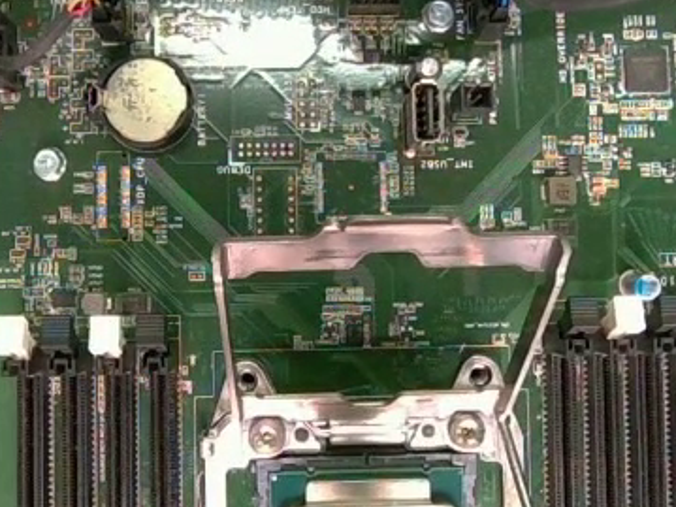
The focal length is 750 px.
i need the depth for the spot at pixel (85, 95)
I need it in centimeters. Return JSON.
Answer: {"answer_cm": 17.4}
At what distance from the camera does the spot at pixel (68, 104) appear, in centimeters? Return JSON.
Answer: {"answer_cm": 17.8}
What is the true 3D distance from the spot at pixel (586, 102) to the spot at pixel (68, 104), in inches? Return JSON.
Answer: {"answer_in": 5.0}
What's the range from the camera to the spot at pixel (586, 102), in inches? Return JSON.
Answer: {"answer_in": 7.3}
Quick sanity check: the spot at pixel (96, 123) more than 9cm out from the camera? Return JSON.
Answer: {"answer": true}
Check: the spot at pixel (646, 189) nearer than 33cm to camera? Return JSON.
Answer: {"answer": true}
